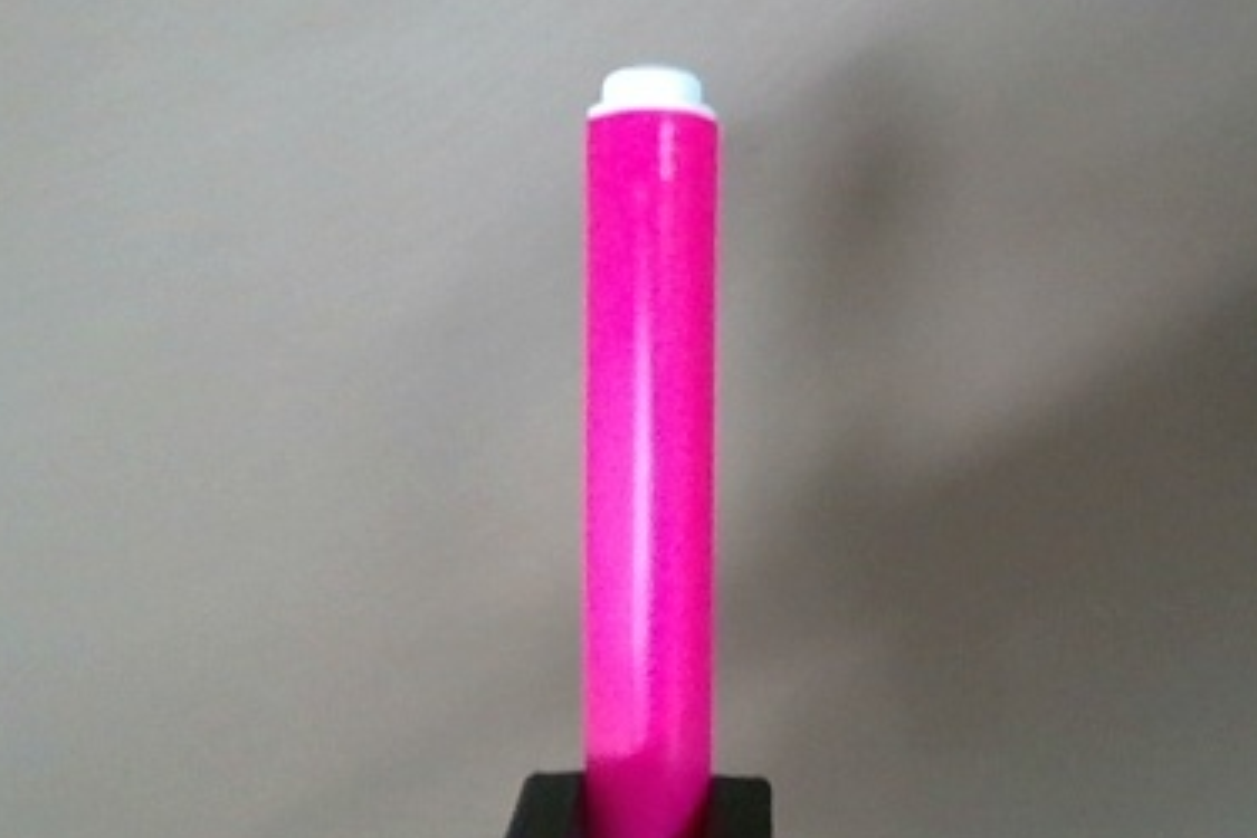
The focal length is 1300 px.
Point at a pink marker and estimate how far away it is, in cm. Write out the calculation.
Position in the image: (651, 129)
Edge pixels: (588, 492), (712, 493)
Apparent span = sqrt((712 - 588)^2 + (493 - 492)^2) = 124 px
Physical span ≈ 1.4 cm
Distance = focal length * physical span / apparent span = 1300 * 1.4 / 124 = 14.7 cm
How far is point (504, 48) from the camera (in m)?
0.211
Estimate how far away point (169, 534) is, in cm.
23.8
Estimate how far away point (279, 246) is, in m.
0.222
